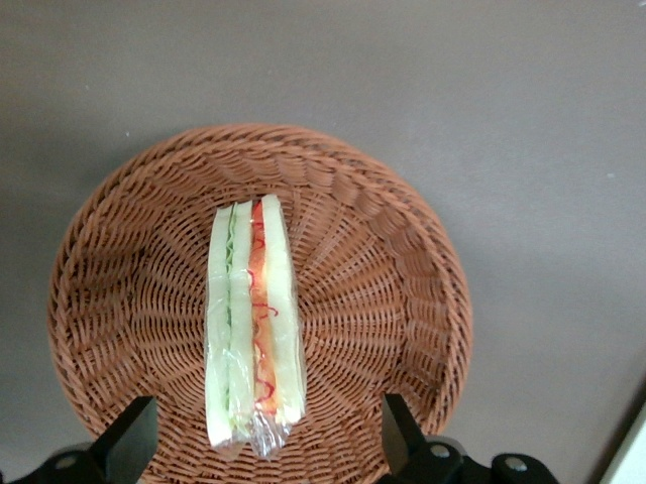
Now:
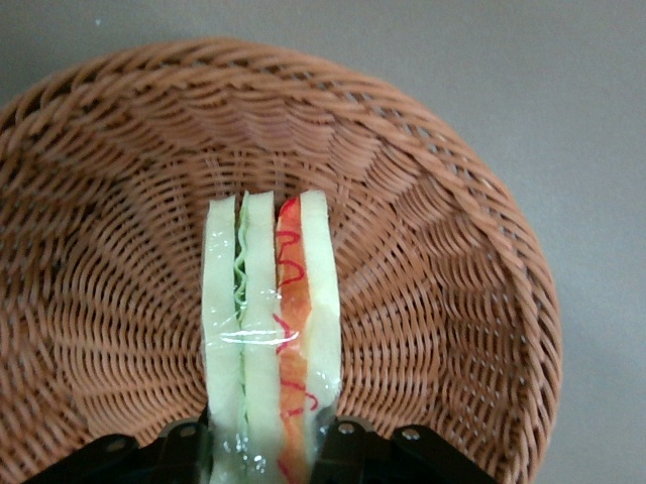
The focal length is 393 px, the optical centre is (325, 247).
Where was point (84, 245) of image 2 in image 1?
[143, 277]
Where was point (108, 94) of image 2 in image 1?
[140, 178]
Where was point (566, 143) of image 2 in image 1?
[436, 121]
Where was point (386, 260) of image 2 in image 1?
[337, 232]
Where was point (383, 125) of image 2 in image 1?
[296, 149]
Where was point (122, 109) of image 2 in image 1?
[148, 184]
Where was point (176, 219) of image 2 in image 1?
[196, 243]
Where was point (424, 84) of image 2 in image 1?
[329, 111]
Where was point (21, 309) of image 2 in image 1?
[116, 328]
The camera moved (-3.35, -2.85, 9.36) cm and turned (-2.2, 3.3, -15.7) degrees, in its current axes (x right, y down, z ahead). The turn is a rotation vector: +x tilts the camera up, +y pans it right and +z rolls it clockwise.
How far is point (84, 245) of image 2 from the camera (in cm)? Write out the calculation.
In image 1: (143, 277)
Lens distortion: small
Without the rotation = (143, 277) rotated by (2.2, -3.3, 15.7) degrees = (116, 208)
Shift in y = 208 - 245 = -37 px
Pixels from centre = 208 - 247 = -39 px
Depth = (focal length · move down - pixels from centre · move ahead) / shift = (393 · (-2.85) - (-39) · 9.36) / (-37) = (-1120.05 - (-365.04)) / (-37) = -755.01 / (-37) = 20.4 cm
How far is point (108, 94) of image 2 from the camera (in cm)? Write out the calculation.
In image 1: (140, 178)
Lens distortion: small
Without the rotation = (140, 178) rotated by (2.2, -3.3, 15.7) degrees = (139, 108)
Shift in x = 139 - 108 = 31 px
Pixels from centre = 139 - 325 = -186 px
Depth = (focal length · move right - pixels from centre · move ahead) / shift = (393 · (-3.35) - (-186) · 9.36) / 31 = (-1316.55 - (-1740.96)) / 31 = 424.41 / 31 = 13.7 cm
